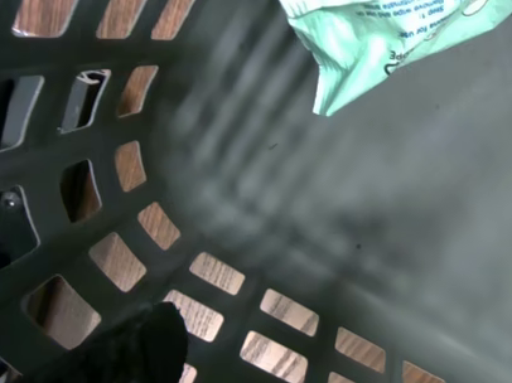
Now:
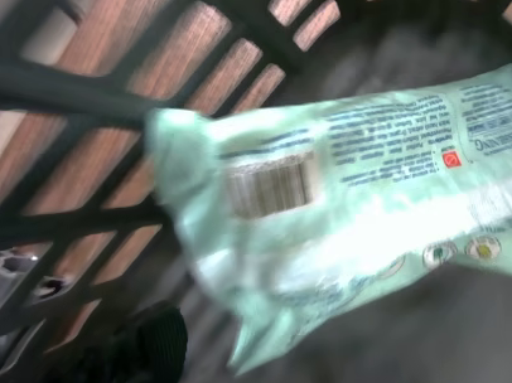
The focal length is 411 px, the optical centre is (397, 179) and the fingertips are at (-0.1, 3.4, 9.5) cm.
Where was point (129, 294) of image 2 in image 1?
[186, 64]
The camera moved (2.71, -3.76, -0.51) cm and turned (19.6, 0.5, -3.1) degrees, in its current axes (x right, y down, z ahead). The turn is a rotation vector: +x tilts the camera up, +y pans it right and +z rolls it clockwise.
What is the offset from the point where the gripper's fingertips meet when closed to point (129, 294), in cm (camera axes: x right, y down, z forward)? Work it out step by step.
In image 1: (186, 64)
Lens distortion: small
Without the rotation = (186, 64) rotated by (-19.6, -0.5, 3.1) degrees = (192, 196)
Shift in y = 196 - 294 = -98 px
Pixels from centre = 196 - 179 = 17 px
Depth = (focal length × move down - pixels from centre × move ahead) / shift = (411 × (-3.76) - 17 × (-0.51)) / (-98) = (-1545.36 - (-8.67)) / (-98) = -1536.69 / (-98) = 15.7 cm
Right of the camera ≈ -10.4 cm
Down from the camera ≈ 4.4 cm
Offset = (right, down, depth) - fingertips = (-10.4, 4.4, 15.7) - (-0.1, 3.4, 9.5) = (-10.3, 1.0, 6.2) cm
Between the fingers? no
